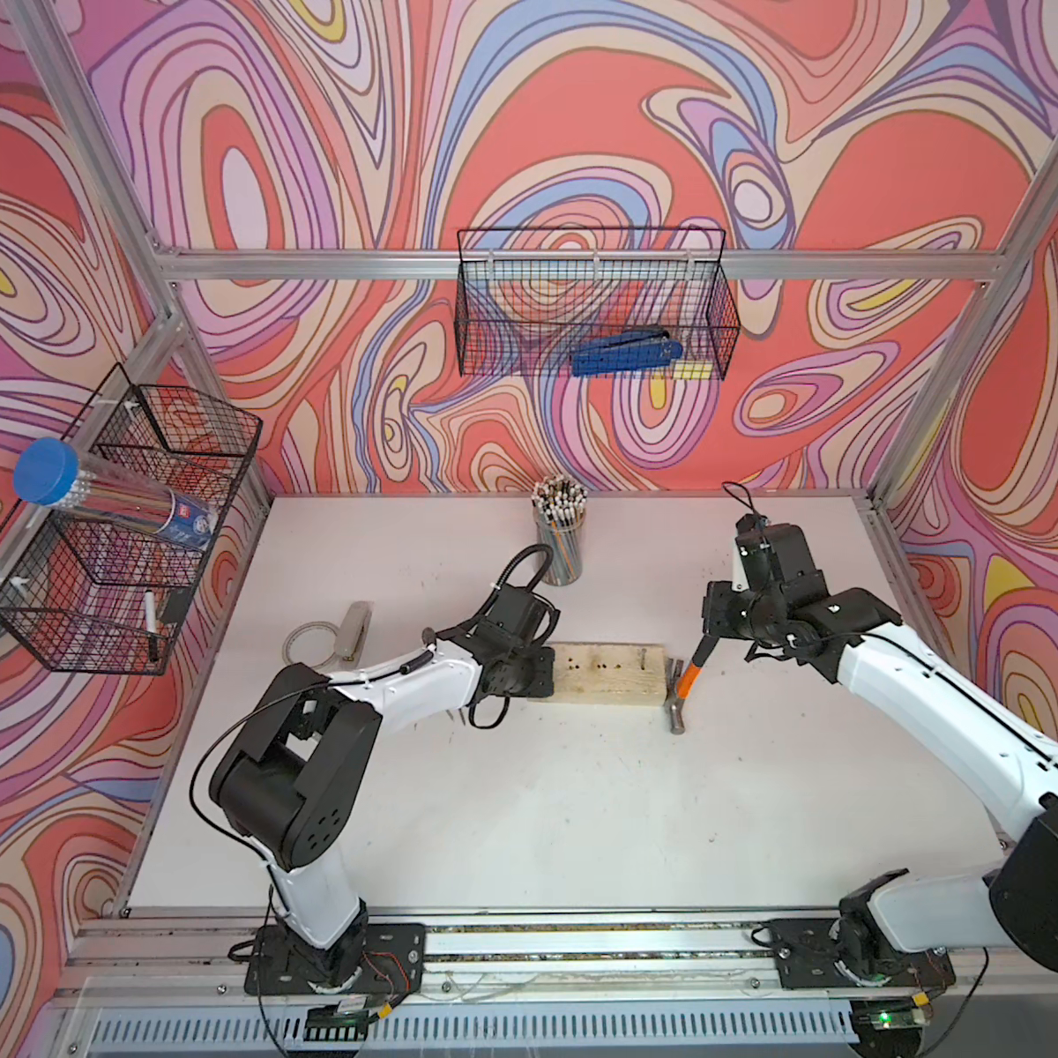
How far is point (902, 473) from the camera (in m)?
1.206
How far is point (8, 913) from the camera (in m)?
0.676
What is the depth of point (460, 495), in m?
1.261
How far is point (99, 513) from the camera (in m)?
0.680
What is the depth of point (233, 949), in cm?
73.0
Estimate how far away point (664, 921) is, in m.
0.784
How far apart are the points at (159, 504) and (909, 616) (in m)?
1.124
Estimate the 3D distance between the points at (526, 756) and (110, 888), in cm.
55.8
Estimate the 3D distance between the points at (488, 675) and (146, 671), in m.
0.372
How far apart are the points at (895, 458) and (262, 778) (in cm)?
116.9
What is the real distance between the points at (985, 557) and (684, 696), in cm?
51.0
